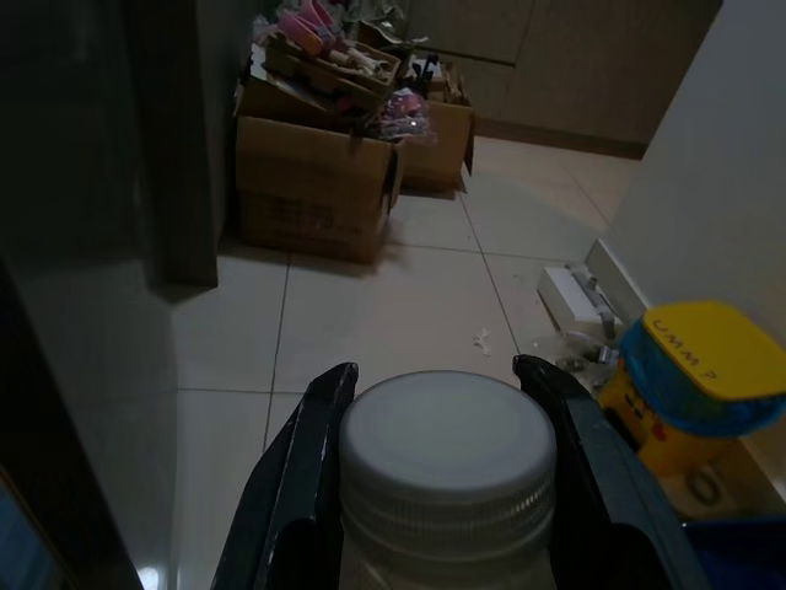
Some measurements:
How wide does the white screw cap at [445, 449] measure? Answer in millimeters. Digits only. 31
